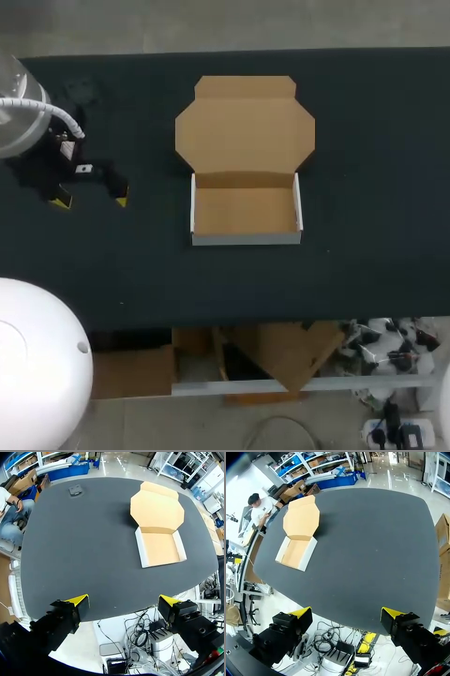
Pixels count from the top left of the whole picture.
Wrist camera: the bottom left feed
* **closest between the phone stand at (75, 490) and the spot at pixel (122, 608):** spot at pixel (122, 608)
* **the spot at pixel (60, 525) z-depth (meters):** 0.33
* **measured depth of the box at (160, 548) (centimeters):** 36
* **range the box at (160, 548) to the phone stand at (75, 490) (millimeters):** 478
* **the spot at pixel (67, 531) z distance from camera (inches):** 13
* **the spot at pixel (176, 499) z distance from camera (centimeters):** 29
